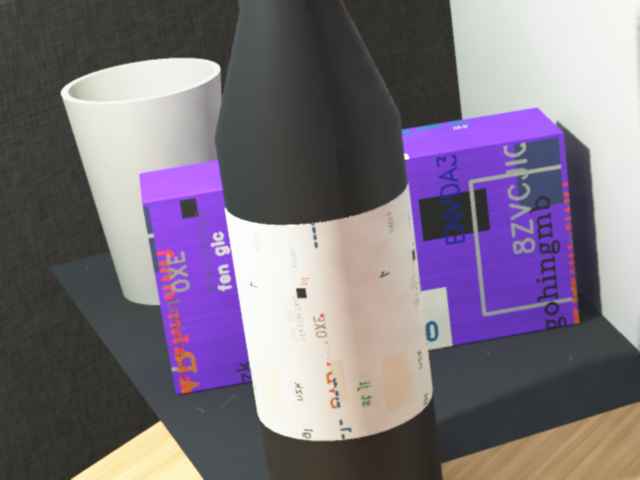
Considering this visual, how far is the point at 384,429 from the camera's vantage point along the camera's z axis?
0.529 m

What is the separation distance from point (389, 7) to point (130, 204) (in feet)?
1.841

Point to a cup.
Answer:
(140, 146)

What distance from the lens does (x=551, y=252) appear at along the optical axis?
0.671m

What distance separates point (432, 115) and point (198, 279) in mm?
699

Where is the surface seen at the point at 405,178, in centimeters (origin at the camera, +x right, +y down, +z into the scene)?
(2.7, -2.0, 52.1)

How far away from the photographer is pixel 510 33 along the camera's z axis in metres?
0.743

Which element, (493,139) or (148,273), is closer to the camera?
(493,139)

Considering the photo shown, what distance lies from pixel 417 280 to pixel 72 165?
51.4 centimetres

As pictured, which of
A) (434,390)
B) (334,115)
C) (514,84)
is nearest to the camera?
(334,115)

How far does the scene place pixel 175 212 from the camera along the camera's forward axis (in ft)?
2.111

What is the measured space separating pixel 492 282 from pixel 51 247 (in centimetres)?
40.6

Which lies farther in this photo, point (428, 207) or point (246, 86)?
point (428, 207)

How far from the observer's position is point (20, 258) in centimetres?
98.2

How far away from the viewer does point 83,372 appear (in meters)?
1.036

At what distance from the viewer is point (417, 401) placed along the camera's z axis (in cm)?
53.6

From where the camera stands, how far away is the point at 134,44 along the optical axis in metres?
1.041

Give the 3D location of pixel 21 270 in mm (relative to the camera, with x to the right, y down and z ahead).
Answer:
(-181, 18, 984)
